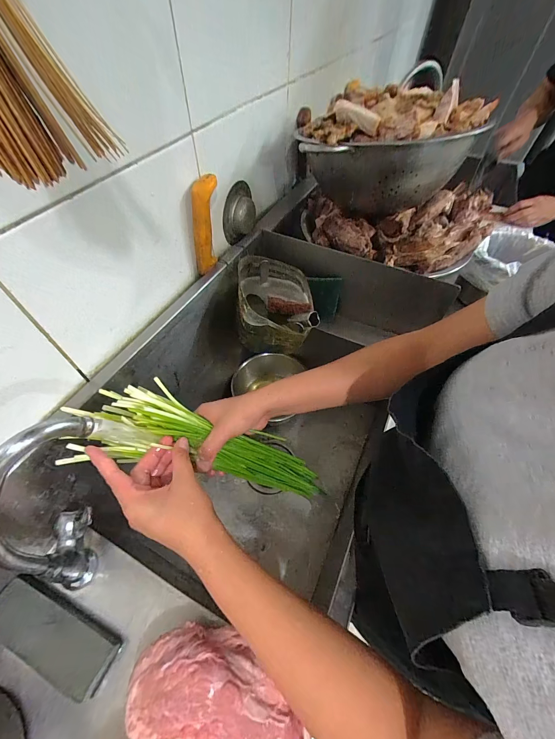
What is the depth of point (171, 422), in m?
0.359
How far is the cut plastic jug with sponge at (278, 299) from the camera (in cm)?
55.8
